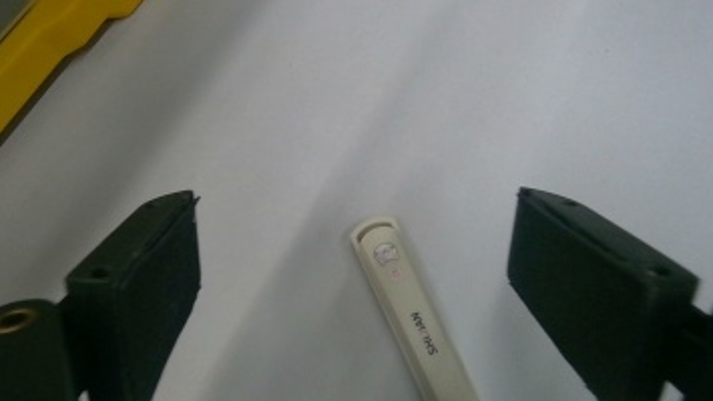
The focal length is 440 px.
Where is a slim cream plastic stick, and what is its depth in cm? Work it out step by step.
Pixel: (416, 331)
Endpoints: (397, 339), (439, 320)
Span in the image = sqrt((439 - 397)^2 + (339 - 320)^2) = 46 px
Physical span ≈ 1.3 cm
Distance from the camera = focal length * physical span / span in the image = 440 * 1.3 / 46 = 12.4 cm
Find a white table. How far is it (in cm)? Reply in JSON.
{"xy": [487, 71], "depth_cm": 15.7}
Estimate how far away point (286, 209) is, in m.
0.149
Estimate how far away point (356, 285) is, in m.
0.137
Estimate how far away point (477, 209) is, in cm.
14.0
